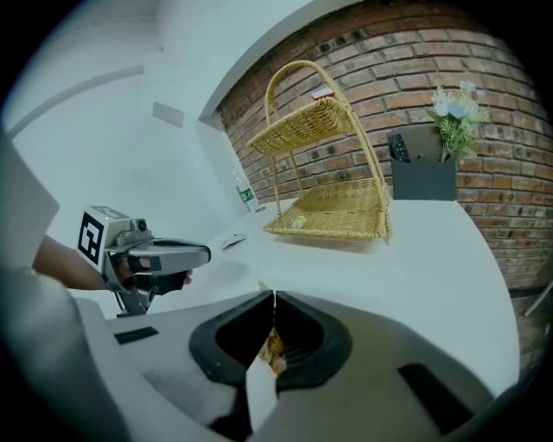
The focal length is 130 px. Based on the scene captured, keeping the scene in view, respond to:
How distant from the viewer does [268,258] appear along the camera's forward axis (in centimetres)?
28.0

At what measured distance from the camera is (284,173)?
2.224 feet

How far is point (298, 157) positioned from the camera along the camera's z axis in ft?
1.92

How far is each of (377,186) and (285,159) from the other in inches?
22.03

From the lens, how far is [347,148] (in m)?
0.44

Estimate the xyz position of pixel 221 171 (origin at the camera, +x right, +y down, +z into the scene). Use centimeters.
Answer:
(-35.7, -35.2, 77.0)

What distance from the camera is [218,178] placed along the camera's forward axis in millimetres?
765

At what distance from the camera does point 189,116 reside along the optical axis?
583 mm

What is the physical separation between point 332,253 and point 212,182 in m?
0.80

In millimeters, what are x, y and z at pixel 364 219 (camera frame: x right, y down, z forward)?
(164, -12, 220)

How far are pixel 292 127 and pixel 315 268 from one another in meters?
0.21

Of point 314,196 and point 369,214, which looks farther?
point 314,196

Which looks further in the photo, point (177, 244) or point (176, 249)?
point (177, 244)

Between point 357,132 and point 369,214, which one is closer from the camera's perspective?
point 357,132

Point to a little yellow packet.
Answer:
[274,351]

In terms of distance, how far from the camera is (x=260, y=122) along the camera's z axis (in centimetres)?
57.7

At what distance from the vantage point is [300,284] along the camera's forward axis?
0.624ft

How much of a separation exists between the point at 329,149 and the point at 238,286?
584mm
